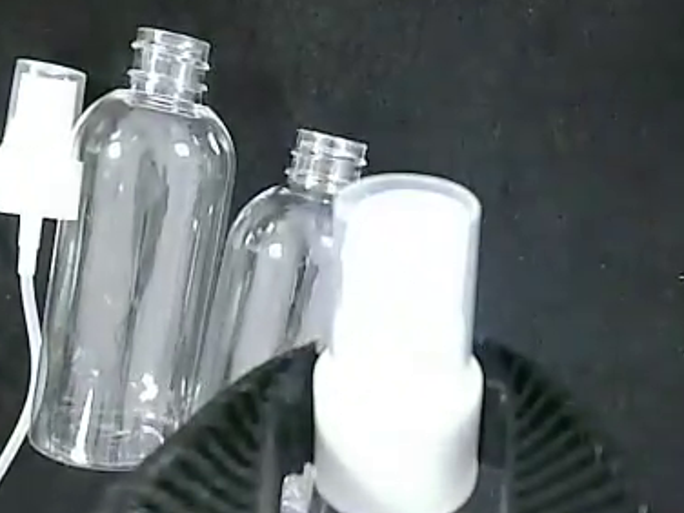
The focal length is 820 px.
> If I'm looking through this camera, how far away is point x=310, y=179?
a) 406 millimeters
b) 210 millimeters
b)
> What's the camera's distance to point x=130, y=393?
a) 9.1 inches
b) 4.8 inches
a)
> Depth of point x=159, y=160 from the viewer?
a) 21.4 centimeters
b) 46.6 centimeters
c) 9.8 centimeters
a)
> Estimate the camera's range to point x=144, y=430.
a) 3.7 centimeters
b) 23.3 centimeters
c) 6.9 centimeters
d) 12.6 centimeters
b)
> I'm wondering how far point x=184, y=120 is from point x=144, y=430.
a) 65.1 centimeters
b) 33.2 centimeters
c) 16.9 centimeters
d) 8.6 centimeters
d)
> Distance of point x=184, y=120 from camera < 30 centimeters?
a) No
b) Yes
b)
